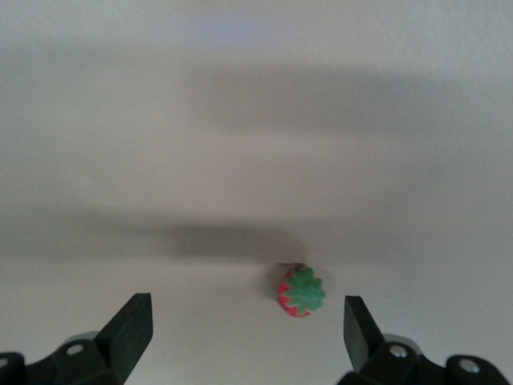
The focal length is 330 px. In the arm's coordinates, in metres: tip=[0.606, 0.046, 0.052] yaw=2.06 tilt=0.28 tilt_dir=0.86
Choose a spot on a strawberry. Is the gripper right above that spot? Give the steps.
Strawberry: pixel (300, 296)
Where the gripper would land: (246, 244)
Gap right in the picture ~ 0.032 m
Gap up in the picture ~ -0.029 m
Picture right, in the arm's axes = (cos(yaw), sin(yaw)) = (cos(2.06), sin(2.06)) = (-0.470, 0.883)
Picture up, in the arm's axes = (-sin(yaw), cos(yaw)) = (-0.883, -0.470)
Move = gap right * picture right + gap up * picture up = 0.032 * (-0.470, 0.883) + (-0.029) * (-0.883, -0.470) = (0.011, 0.042) m
Goal = tip + move = (0.606, 0.046) + (0.011, 0.042) = (0.617, 0.088) m
Distance to move = sqrt(0.011**2 + 0.042**2) = 0.043 m
Lined up (within 0.02 m)? 0.043 >= 0.02, so no
